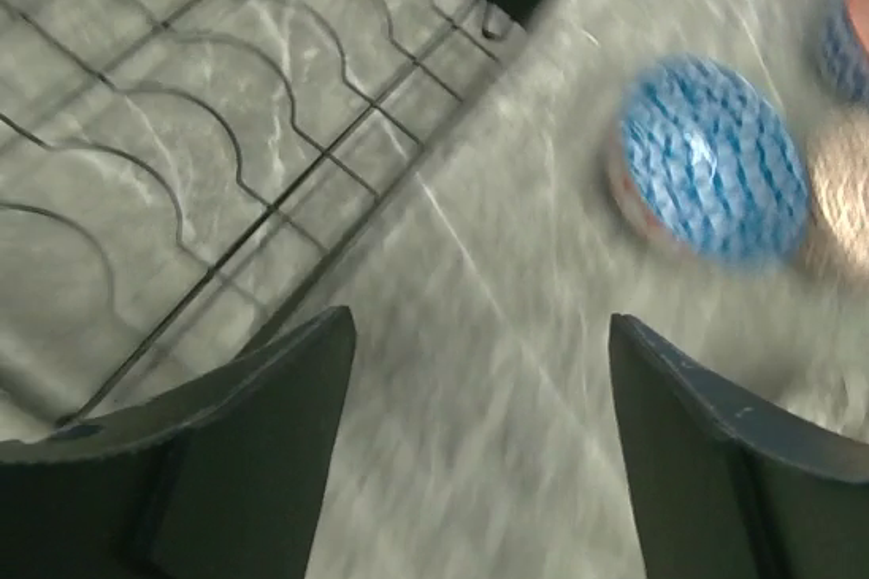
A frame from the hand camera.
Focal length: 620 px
Right now, the blue patterned bowl @ (706, 168) is 22 centimeters from the gripper tips.
